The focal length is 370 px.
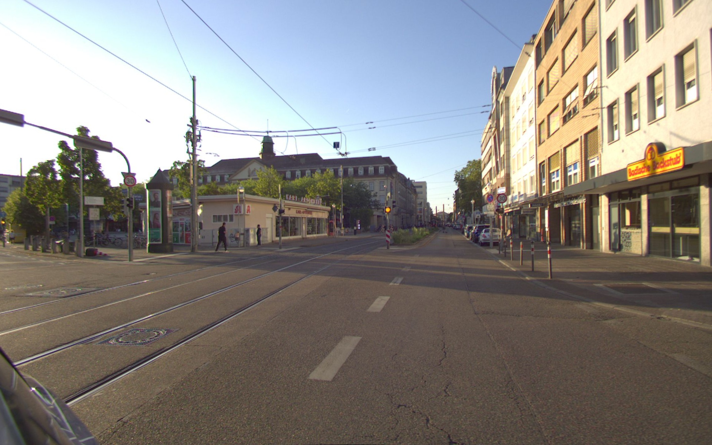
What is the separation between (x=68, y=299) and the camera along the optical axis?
26.7 feet

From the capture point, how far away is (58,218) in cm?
4871

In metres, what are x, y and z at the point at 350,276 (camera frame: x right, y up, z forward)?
(-0.01, -1.66, 11.58)

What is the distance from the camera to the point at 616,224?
17.1 m

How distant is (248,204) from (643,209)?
25568 mm

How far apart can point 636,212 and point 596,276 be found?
26.2 feet

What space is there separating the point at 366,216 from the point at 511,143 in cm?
4080

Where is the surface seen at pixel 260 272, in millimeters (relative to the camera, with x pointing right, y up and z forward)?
(-3205, -1751, 13103)

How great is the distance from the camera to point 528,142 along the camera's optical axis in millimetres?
34289

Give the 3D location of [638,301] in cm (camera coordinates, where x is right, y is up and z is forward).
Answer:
(573, -155, 736)

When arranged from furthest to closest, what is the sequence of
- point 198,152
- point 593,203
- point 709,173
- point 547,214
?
point 547,214 → point 198,152 → point 593,203 → point 709,173

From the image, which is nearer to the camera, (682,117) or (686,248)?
(682,117)

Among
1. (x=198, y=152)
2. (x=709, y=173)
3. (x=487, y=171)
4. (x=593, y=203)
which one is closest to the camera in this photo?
(x=709, y=173)

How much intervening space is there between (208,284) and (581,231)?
66.4 feet

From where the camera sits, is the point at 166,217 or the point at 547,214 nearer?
the point at 166,217

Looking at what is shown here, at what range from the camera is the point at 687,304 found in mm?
6837

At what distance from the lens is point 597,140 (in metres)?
18.7

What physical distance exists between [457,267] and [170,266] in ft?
40.9

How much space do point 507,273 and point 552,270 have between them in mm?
1576

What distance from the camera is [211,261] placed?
720 inches

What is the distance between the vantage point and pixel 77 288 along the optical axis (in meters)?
9.70

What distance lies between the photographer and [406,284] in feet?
32.0

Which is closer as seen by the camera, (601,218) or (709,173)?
(709,173)
